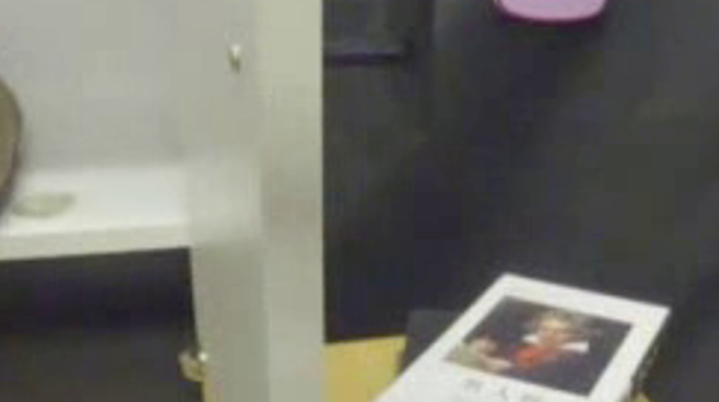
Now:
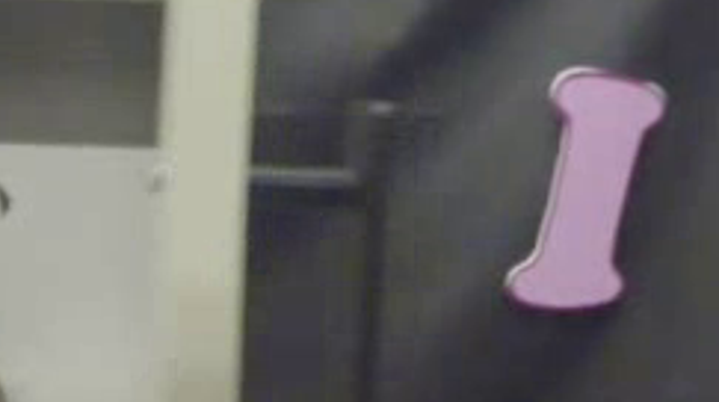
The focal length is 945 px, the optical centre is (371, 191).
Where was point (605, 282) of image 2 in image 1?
out of view
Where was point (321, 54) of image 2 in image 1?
out of view
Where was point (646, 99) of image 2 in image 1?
out of view
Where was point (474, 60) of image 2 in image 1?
out of view
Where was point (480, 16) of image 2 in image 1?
out of view
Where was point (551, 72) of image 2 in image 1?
out of view
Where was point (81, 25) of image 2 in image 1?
out of view
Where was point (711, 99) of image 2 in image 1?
out of view
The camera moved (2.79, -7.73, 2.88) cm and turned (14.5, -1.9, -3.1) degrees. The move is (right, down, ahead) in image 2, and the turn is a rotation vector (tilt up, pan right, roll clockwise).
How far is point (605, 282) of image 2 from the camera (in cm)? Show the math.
Same point in image 1: out of view, so can't triangulate
Depth by eye ≈ 106.1 cm
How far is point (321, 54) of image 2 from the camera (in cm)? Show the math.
Same point in image 1: out of view, so can't triangulate
Depth by eye ≈ 98.9 cm
